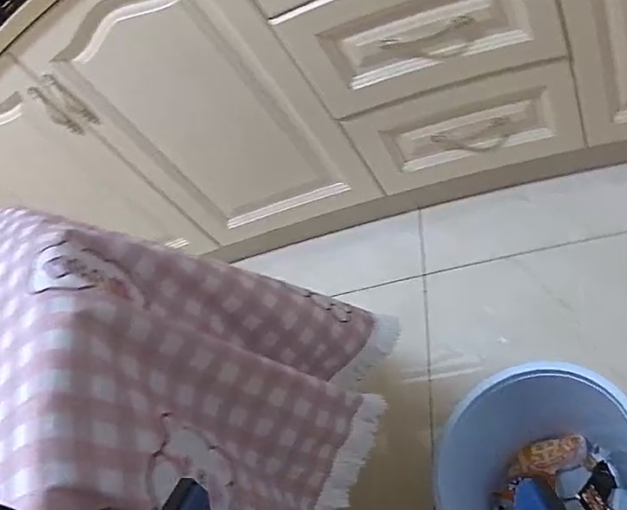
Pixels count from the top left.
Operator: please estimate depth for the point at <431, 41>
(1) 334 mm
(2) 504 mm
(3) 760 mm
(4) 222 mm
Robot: (3)
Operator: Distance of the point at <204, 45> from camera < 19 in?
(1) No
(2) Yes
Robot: (1)
